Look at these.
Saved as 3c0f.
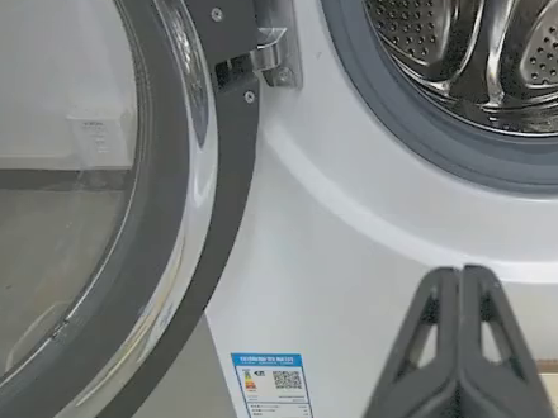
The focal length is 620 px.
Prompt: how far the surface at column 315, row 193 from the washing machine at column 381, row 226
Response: 6.2 cm

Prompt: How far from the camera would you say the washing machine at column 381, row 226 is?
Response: 52.0 cm

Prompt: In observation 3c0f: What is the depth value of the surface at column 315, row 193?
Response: 50.7 cm

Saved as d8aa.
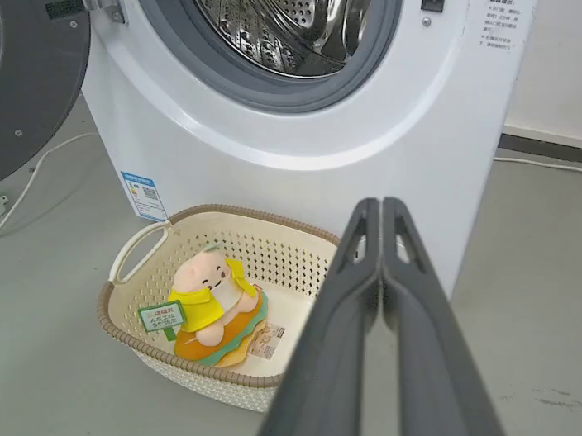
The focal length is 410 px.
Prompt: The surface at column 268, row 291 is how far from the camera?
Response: 71.1 cm

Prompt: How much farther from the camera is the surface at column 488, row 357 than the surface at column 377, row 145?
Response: 9.9 cm

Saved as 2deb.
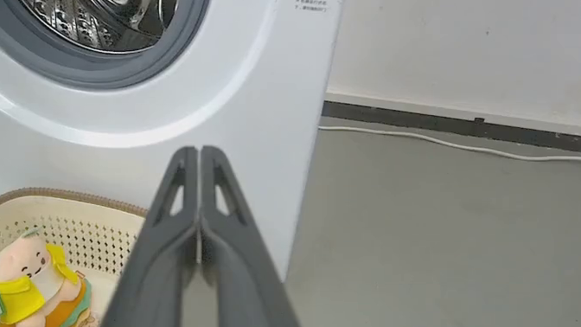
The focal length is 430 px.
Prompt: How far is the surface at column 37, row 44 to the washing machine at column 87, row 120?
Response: 12.3 cm

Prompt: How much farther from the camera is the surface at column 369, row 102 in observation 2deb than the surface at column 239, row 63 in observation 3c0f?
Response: 64.2 cm

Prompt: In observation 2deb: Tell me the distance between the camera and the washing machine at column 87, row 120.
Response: 53.0 cm

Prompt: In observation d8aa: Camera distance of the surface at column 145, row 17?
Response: 54.3 cm

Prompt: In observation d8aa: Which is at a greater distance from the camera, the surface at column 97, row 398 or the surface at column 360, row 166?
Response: The surface at column 97, row 398

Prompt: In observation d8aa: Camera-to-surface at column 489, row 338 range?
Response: 61.7 cm

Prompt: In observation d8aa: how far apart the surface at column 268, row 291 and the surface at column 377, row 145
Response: 33.6 cm

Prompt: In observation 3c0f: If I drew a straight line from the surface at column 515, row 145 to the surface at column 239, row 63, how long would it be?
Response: 22.1 cm

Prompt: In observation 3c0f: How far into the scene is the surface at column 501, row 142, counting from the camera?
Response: 48.6 cm

